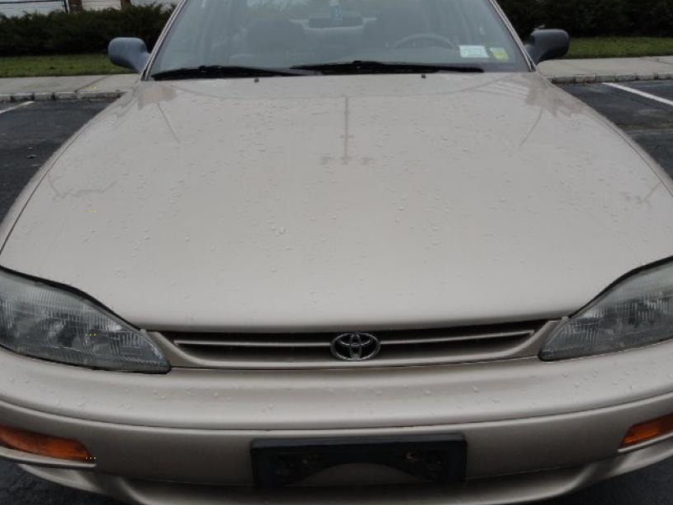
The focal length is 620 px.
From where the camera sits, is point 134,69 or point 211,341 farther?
point 134,69

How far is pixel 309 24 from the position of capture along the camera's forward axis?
2.50 meters

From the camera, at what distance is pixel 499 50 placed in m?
2.44

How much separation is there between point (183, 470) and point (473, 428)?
582 millimetres

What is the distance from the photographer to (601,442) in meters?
1.26

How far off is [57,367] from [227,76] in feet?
4.47

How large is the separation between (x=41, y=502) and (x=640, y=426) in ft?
5.36

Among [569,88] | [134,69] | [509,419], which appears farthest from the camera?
[569,88]

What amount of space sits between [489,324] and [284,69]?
4.76 ft

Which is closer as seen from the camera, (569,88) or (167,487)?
(167,487)

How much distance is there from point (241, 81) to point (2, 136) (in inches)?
203

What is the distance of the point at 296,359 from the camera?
1275mm

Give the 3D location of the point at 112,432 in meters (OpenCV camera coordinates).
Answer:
(-0.44, 0.35, 1.24)

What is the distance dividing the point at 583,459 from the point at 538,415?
17 cm

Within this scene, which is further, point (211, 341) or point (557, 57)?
point (557, 57)

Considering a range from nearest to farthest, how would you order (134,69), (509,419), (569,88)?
(509,419) → (134,69) → (569,88)

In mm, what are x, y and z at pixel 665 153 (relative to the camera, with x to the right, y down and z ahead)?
(2686, -810, 5058)

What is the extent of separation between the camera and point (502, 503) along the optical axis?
1.32 m

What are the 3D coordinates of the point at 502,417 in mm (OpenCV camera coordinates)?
(321, 318, 1211)

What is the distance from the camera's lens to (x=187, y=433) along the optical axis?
121 cm

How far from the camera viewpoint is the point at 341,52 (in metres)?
2.39

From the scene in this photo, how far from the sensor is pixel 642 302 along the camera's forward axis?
1327mm

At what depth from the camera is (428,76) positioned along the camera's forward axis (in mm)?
2262
